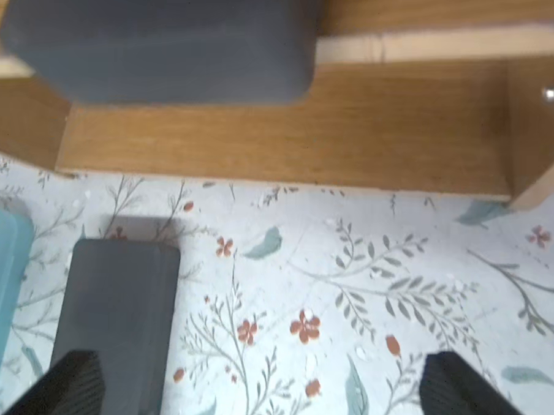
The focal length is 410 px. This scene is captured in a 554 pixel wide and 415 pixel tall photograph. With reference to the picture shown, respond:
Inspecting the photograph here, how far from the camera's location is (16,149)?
0.903 ft

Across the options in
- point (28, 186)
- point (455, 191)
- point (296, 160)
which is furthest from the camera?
point (28, 186)

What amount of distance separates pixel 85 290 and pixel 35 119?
0.121m

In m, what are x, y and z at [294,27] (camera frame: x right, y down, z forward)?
(0.003, -0.032, 0.075)

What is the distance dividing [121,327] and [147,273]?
0.033 meters

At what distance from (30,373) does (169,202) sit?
15.0 centimetres

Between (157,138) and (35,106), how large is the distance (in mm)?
92

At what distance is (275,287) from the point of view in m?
0.266

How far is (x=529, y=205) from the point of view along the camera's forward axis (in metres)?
0.220

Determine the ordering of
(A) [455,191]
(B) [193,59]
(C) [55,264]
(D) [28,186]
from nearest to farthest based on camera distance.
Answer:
1. (B) [193,59]
2. (A) [455,191]
3. (C) [55,264]
4. (D) [28,186]

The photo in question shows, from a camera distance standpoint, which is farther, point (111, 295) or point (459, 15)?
point (111, 295)

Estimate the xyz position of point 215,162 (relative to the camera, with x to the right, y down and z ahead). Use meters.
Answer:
(-0.042, -0.029, 0.272)

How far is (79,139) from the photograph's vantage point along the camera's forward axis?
0.307 m

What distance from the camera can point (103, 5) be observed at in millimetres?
78

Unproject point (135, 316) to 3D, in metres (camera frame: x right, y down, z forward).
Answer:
(-0.088, 0.061, 0.262)

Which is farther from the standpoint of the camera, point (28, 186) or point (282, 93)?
point (28, 186)

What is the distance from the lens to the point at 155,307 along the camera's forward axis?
266mm

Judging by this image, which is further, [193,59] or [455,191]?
[455,191]

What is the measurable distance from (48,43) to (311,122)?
0.630 ft

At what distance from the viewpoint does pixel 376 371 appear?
0.241 metres

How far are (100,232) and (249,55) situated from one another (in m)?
0.273

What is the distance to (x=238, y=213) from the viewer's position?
0.284 m

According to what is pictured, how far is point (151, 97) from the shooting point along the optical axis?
9.6 cm
